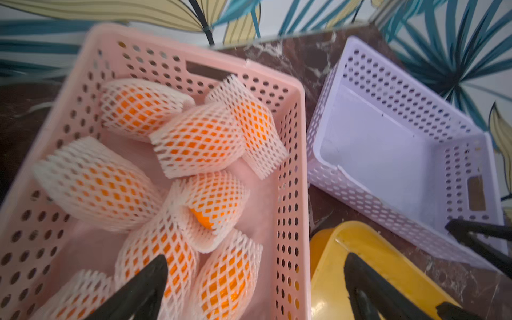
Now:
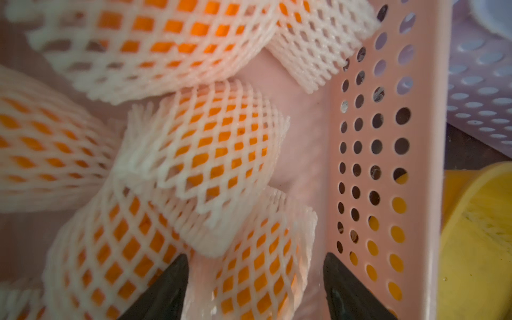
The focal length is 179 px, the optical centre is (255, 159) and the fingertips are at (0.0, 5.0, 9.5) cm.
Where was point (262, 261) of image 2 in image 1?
[233, 261]
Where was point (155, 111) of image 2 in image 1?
[187, 182]
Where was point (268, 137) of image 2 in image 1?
[238, 198]
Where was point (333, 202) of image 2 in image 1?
[275, 244]
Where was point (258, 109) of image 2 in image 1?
[234, 185]
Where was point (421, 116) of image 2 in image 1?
[300, 194]
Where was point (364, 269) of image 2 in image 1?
[287, 281]
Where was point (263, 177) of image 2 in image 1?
[233, 218]
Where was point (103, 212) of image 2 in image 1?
[157, 229]
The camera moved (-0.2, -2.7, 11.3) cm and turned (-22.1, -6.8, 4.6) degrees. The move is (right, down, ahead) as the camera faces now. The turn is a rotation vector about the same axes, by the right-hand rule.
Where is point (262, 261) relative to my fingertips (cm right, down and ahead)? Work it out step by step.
Same point in image 1: (233, 261)
Lens distortion: small
Corrected for the turn = (233, 261) rotated by (22.1, 6.8, -4.6) degrees = (261, 183)
Disparity in y = 183 - 261 = -78 px
Pixels from centre = 183 - 159 = 24 px
Depth = (focal length * move down - pixels from centre * move ahead) / disparity = (179 * (-2.7) - 24 * 11.3) / (-78) = (-483.3 - 271.2) / (-78) = -754.5 / (-78) = 9.7 cm
Right of the camera ~ 0.4 cm
Down from the camera ~ 5.1 cm
Offset = (right, down, depth) - fingertips = (0.4, 5.1, 9.7) - (0.0, 5.0, 9.5) = (0.4, 0.1, 0.2) cm
Between the fingers? yes
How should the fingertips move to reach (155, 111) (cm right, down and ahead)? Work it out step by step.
Same point in image 1: (187, 182)
Lens distortion: small
Corrected for the turn = (187, 182) rotated by (22.1, 6.8, -4.6) degrees = (209, 117)
Disparity in x = 209 - 155 = 54 px
Pixels from centre = 209 - 255 = -46 px
Depth = (focal length * move right - pixels from centre * move ahead) / disparity = (179 * (-0.2) - (-46) * 11.3) / 54 = (-35.8 - (-519.8)) / 54 = 484 / 54 = 9.0 cm
Right of the camera ~ -5.0 cm
Down from the camera ~ -2.2 cm
Offset = (right, down, depth) - fingertips = (-5.0, -2.2, 9.0) - (0.0, 5.0, 9.5) = (-5.0, -7.2, -0.5) cm
Between the fingers? no
